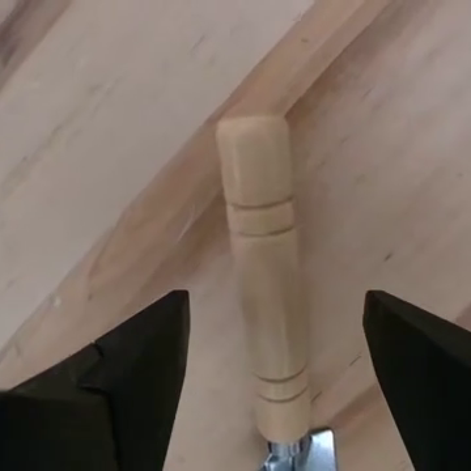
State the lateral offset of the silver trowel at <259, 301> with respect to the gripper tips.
Left by 5 mm
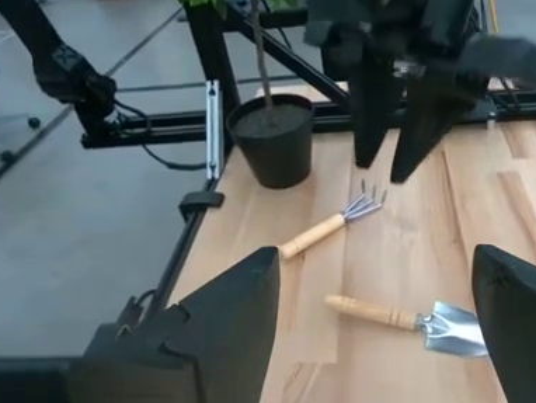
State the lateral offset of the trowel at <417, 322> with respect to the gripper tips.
Right by 69 mm
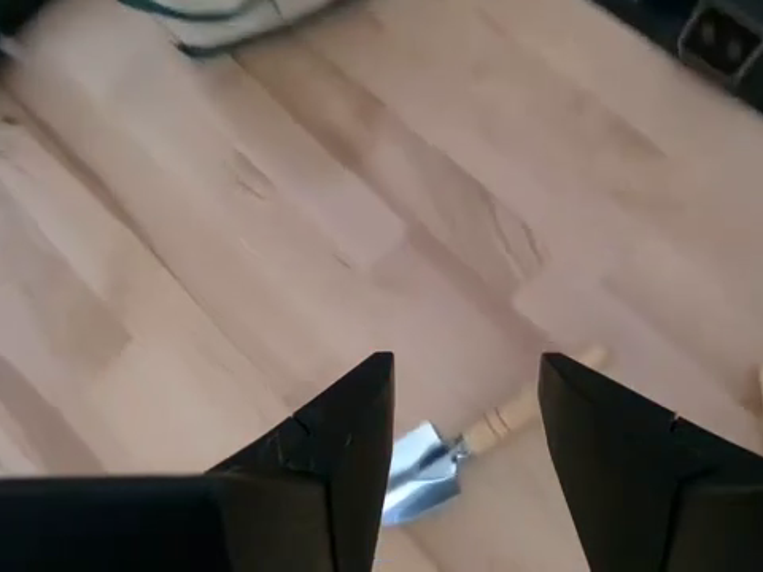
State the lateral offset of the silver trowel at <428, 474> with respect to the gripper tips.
Left by 8 mm
